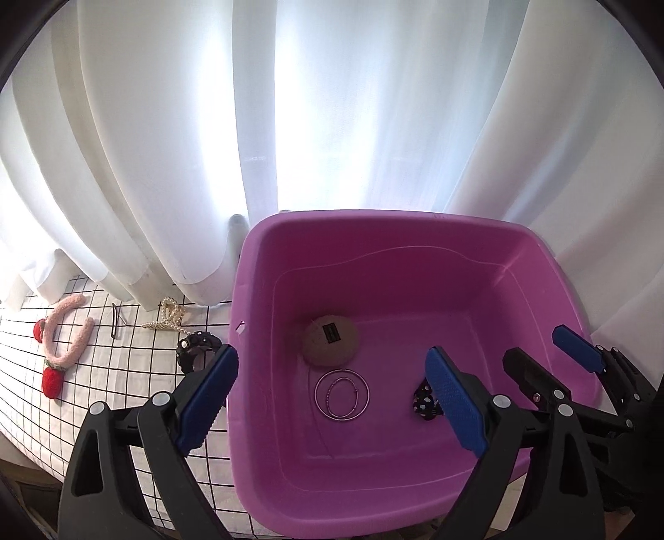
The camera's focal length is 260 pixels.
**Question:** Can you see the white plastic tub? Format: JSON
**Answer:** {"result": false}

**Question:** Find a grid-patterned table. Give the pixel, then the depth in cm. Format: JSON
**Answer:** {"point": [125, 374], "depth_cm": 27.9}

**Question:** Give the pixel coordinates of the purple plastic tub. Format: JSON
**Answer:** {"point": [257, 266]}

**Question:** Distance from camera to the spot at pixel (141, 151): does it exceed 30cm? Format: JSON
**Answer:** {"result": false}

